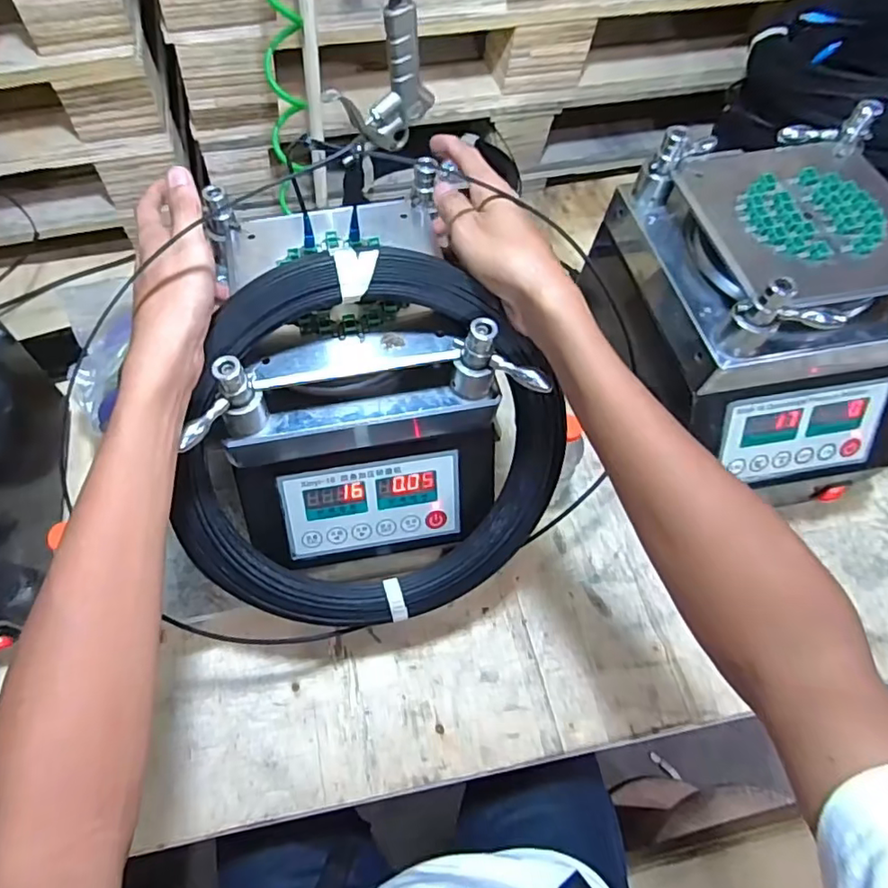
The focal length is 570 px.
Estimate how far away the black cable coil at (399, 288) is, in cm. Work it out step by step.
Edges: (177, 461), (563, 461)
Real span ~ 29.9 cm
Apparent span = 563 - 177 = 386 px
Distance from the camera = focal length * real span / apparent span = 570 * 29.9 / 386 = 44.2 cm
